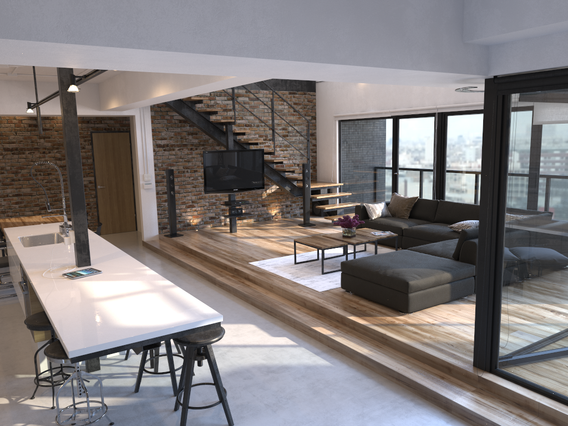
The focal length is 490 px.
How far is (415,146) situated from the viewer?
8.58 meters

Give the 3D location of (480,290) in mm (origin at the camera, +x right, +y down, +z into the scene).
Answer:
(1400, 501, 3502)

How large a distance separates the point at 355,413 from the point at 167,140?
6.77 m

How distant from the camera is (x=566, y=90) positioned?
114 inches

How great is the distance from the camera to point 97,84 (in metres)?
8.21

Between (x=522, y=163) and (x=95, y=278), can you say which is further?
(x=95, y=278)

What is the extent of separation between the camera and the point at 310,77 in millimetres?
3001

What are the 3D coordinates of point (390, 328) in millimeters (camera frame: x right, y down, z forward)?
(949, 960, 4370)

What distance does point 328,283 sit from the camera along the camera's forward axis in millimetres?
5763

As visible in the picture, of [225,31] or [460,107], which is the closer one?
[225,31]

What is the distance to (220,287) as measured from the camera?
6.37 m

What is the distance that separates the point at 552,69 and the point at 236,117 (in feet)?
24.1

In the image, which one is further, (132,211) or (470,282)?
(132,211)

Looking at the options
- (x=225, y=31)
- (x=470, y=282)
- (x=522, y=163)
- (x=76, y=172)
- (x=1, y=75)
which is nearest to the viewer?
(x=225, y=31)

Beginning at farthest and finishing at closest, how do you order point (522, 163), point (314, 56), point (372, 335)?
point (372, 335), point (522, 163), point (314, 56)

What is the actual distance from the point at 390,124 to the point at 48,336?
22.4 ft

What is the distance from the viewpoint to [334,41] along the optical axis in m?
2.45

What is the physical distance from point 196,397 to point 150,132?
613 centimetres

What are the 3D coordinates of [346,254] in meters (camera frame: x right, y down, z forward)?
(0.80, 0.44, 6.29)

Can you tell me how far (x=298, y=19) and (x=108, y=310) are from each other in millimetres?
1952

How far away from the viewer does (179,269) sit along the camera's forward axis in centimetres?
733

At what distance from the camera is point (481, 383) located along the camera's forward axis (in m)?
3.47

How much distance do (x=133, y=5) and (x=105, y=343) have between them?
62.0 inches
